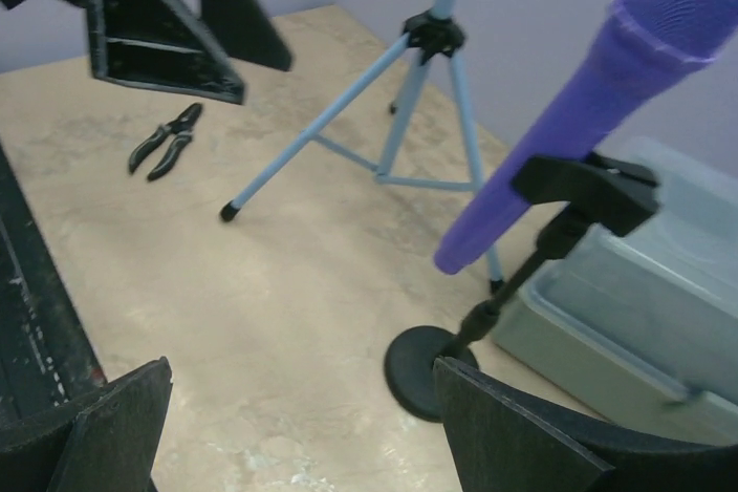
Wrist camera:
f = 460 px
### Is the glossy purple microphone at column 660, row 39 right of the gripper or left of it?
right

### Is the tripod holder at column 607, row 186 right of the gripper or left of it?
right

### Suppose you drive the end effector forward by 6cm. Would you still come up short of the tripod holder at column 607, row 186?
yes

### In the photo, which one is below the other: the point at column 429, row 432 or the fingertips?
the point at column 429, row 432

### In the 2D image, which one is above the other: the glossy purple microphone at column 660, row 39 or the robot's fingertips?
the glossy purple microphone at column 660, row 39

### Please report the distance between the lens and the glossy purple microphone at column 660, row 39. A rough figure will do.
19cm

